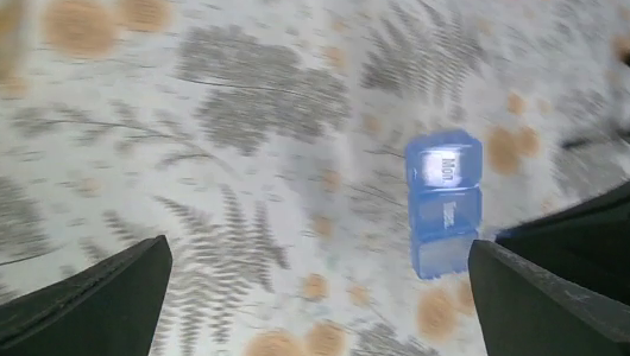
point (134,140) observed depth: 30.8 centimeters.
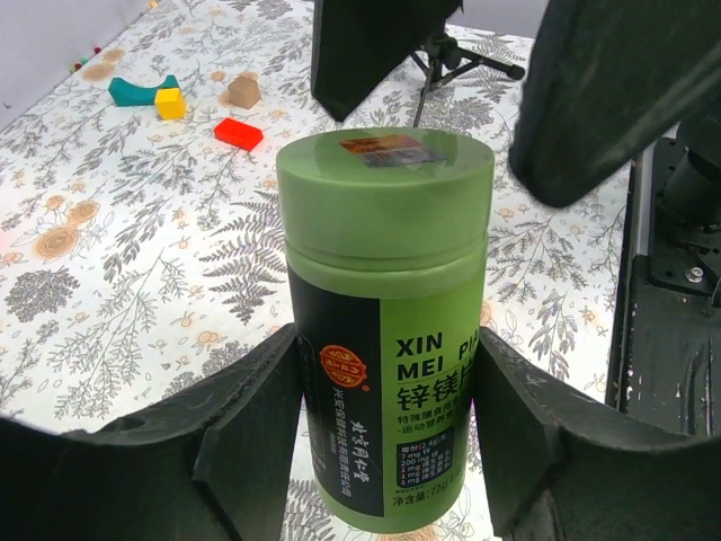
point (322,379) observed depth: 11.9 centimeters.
